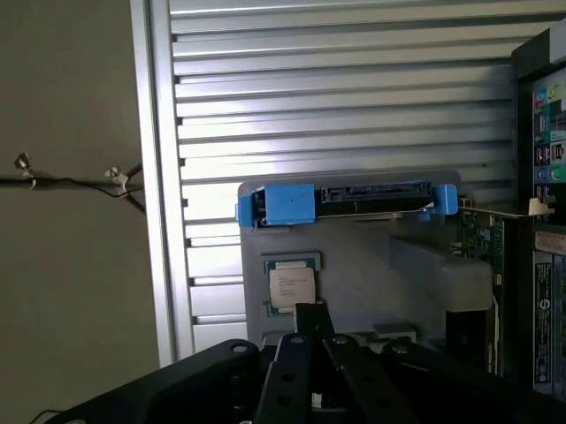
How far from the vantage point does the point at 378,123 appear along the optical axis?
332 mm

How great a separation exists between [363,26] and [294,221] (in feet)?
0.800

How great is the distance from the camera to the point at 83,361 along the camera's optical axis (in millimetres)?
1175

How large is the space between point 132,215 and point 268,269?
3.130 ft

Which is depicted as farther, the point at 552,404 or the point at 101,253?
the point at 101,253

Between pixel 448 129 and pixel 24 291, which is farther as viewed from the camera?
pixel 24 291

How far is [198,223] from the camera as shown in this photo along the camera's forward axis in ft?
1.108

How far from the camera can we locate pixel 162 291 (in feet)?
1.102

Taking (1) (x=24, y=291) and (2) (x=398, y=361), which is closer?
(2) (x=398, y=361)

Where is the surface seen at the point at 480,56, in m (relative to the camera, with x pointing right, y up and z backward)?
(0.188, 0.152, -0.327)

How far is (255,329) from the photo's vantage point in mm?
332

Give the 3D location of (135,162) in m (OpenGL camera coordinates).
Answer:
(-0.480, 0.174, -1.135)

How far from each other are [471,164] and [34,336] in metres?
1.406

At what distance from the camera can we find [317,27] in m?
0.326

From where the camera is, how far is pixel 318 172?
33.6 centimetres

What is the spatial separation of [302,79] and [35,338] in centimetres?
132.5

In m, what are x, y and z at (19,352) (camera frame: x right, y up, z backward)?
(-0.899, -0.469, -1.178)

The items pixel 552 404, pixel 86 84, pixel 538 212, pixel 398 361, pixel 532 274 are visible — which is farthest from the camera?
pixel 86 84

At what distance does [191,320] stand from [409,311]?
21.3cm

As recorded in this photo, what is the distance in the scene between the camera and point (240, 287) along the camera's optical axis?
0.339 metres

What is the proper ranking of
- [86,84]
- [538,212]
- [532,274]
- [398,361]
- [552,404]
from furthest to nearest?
[86,84] > [532,274] > [538,212] > [398,361] > [552,404]

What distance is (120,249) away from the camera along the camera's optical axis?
3.771 ft

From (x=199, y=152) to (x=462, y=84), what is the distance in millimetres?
260
